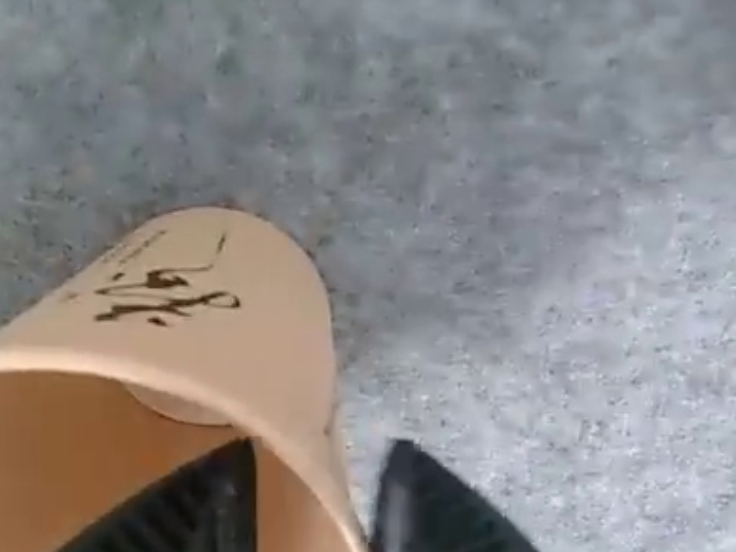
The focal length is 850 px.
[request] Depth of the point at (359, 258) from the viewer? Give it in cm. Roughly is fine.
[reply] 19
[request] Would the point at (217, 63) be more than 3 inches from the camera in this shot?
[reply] yes
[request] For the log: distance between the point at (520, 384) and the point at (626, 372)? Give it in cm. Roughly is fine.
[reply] 2
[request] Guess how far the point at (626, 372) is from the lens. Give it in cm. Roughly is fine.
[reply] 19
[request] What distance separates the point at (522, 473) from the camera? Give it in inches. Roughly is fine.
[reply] 8
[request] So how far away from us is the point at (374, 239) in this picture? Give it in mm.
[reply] 184
